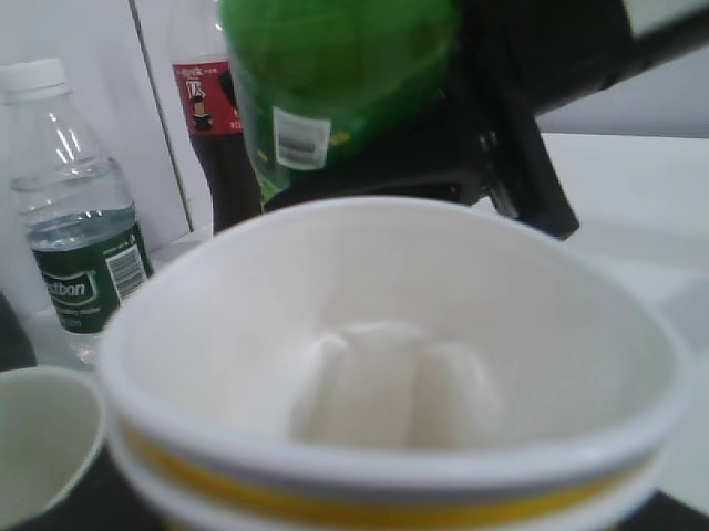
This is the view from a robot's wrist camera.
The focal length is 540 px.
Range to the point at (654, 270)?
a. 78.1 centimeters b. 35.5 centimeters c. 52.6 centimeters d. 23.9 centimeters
b
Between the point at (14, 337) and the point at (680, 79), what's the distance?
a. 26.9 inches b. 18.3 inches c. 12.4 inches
a
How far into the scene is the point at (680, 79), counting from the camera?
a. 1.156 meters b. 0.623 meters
b
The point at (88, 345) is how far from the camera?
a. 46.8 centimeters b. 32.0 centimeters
b
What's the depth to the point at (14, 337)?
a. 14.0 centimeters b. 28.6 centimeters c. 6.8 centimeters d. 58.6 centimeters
b
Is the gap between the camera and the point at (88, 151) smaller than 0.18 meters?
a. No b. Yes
a
